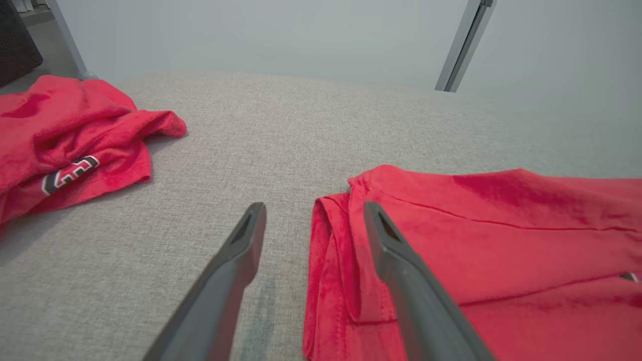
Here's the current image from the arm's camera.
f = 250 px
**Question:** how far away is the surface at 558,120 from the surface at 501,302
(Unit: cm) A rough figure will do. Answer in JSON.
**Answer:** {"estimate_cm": 34}

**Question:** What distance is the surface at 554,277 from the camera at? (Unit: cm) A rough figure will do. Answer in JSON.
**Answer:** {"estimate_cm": 14}

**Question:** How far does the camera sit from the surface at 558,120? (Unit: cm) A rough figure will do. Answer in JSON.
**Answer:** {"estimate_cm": 33}

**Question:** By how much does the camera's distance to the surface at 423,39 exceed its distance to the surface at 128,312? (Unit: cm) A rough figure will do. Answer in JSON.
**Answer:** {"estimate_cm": 46}

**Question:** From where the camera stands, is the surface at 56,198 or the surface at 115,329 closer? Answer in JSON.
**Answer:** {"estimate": "surface at 115,329"}

